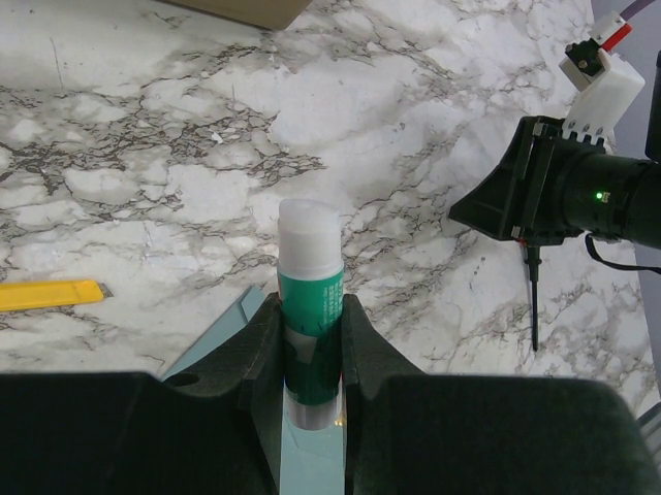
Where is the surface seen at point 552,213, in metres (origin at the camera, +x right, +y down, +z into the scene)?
(0.170, -0.030, 0.313)

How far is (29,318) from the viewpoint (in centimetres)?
22.5

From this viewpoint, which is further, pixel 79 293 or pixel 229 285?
pixel 229 285

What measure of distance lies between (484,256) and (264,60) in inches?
11.59

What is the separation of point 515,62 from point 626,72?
24.8 cm

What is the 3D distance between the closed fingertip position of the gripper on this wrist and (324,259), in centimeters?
4.5

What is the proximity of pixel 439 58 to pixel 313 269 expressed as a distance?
407mm

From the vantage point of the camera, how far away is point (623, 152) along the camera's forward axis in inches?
25.43

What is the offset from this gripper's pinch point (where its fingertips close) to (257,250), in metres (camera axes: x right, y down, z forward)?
(-0.050, -0.021, 0.152)

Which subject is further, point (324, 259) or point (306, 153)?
point (306, 153)

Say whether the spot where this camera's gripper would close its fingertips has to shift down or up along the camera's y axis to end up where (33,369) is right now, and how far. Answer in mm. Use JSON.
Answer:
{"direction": "down", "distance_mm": 47}

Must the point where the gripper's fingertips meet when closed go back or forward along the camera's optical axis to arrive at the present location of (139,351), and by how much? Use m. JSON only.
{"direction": "forward", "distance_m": 0.104}

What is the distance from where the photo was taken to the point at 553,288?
503mm

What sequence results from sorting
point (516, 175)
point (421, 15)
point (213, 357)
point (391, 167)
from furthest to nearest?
point (421, 15), point (391, 167), point (516, 175), point (213, 357)

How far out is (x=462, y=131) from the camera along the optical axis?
440 mm

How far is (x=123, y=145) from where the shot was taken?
259 mm

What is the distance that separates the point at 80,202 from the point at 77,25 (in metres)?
0.114

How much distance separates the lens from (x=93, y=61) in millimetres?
255

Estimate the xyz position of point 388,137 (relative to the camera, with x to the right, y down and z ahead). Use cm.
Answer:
(5.2, -10.9, 38.2)

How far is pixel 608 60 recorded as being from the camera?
285 millimetres

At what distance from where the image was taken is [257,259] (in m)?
0.300

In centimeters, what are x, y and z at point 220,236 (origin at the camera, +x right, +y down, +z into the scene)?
(-8.1, -1.1, 28.7)

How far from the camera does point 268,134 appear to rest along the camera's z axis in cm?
31.6

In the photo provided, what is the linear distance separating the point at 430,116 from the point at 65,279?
350 millimetres

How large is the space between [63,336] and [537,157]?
1.120ft

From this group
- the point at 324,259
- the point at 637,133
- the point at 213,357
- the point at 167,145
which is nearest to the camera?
the point at 213,357

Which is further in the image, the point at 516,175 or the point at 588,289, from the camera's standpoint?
the point at 588,289
